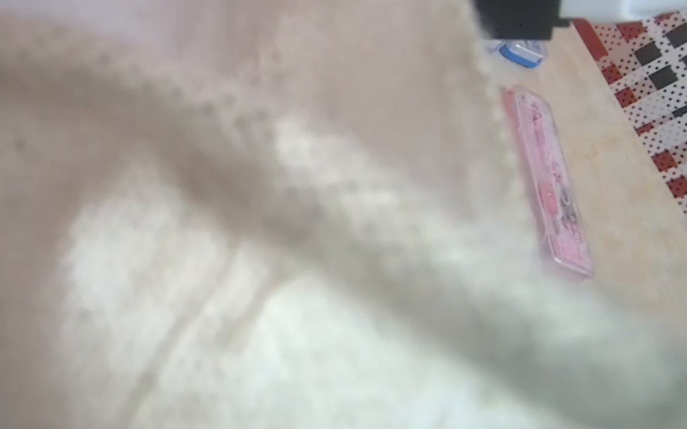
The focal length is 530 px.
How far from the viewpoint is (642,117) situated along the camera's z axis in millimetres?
743

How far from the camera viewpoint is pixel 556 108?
59.3 centimetres

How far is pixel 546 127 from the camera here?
54.3 centimetres

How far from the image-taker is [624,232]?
573 mm
